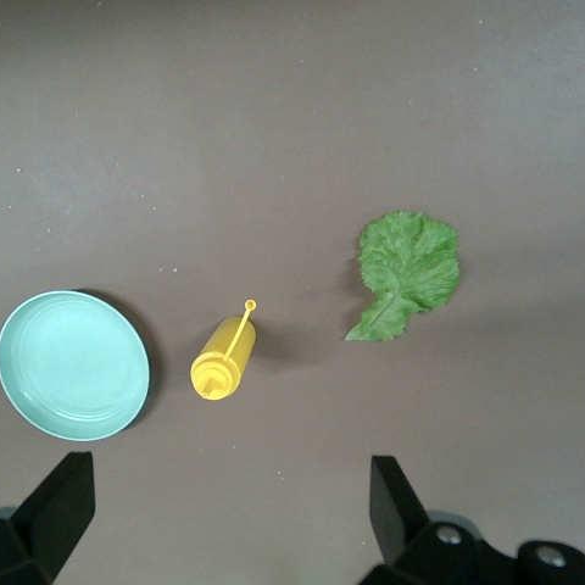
To line the floppy lettuce up vertically with the yellow bottle located at (219, 366) in the picture, must the floppy lettuce slide to the right?
no
Seen through the back of a slide of this image, which side holds the floppy lettuce, left or right?
left
